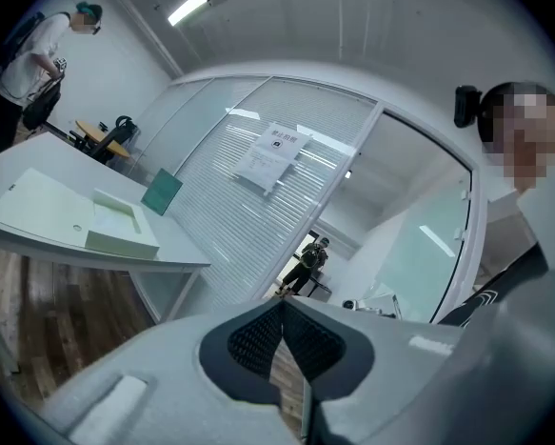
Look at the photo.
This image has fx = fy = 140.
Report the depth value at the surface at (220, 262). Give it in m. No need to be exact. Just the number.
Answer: 0.80
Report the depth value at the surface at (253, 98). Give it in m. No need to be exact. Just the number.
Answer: 1.12
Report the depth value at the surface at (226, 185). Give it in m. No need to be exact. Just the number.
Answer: 0.92
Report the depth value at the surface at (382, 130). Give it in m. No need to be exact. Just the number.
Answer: 1.91
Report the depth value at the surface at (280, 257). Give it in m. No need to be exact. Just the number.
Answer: 0.72
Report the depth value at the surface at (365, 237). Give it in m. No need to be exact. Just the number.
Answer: 3.10
